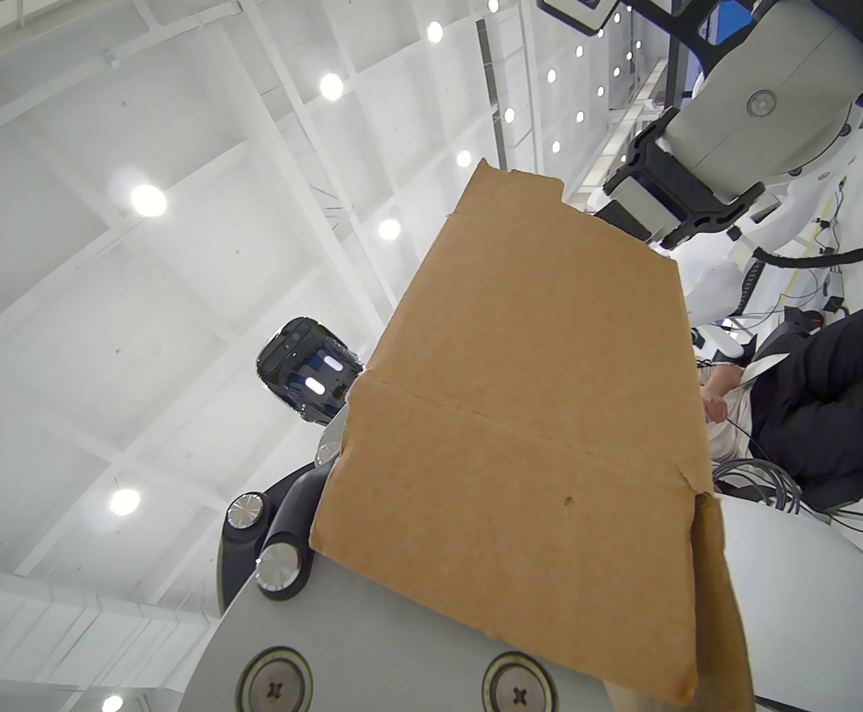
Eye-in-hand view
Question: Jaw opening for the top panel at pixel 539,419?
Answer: 7.9 centimeters or so.

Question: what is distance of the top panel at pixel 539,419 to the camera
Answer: 7.1 centimeters from the camera.

